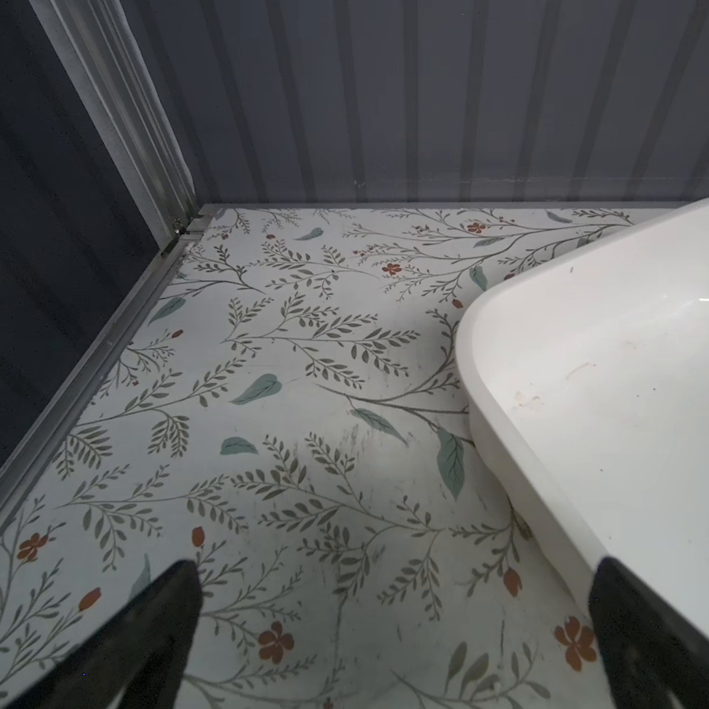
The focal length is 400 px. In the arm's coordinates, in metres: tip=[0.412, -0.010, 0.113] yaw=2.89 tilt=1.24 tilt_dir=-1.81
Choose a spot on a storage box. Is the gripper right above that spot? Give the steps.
Storage box: pixel (470, 344)
Where the gripper would land: (406, 659)
Error right in the picture ≈ 0.033 m
Error up in the picture ≈ 0.095 m
Picture right, in the arm's axes = (cos(yaw), sin(yaw)) = (cos(2.89), sin(2.89)) = (-0.969, 0.249)
Picture up, in the arm's axes = (-sin(yaw), cos(yaw)) = (-0.249, -0.969)
Move = error right × picture right + error up × picture up = 0.033 × (-0.969, 0.249) + 0.095 × (-0.249, -0.969) = (-0.056, -0.084) m
Target = tip + move = (0.412, -0.010) + (-0.056, -0.084) = (0.356, -0.094) m
Length of the move = √((-0.056)² + (-0.084)²) = 0.101 m
Lined up (within 0.02 m)? 0.101 ≥ 0.02, so no
